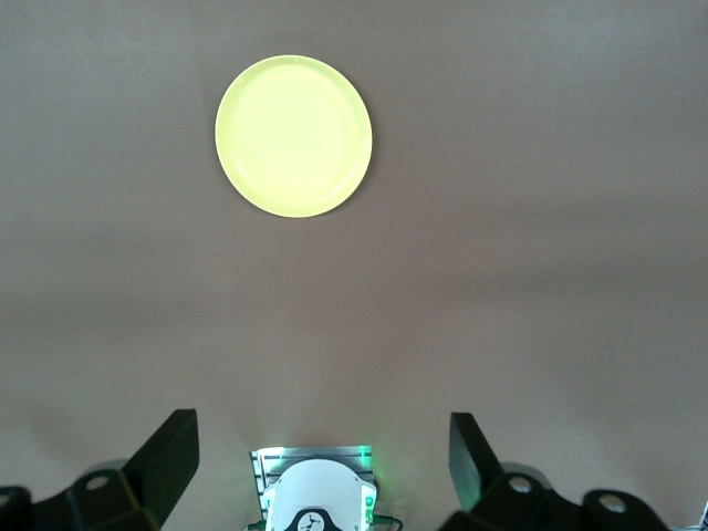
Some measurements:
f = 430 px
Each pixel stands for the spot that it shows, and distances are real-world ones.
[INFO] straight-line distance the point at (319, 482) to the point at (606, 269): 52cm
[INFO] sensor-to-point at (69, 228) distance: 56cm
[INFO] more distant of the point at (606, 269) / the point at (512, 422): The point at (512, 422)
[INFO] closest between the point at (568, 290) and the point at (583, 42): The point at (583, 42)
[INFO] camera depth of the point at (552, 304): 60cm
[INFO] lens-to-point at (319, 482) distance: 65cm
[INFO] d(the point at (568, 290), the point at (583, 42)): 31cm
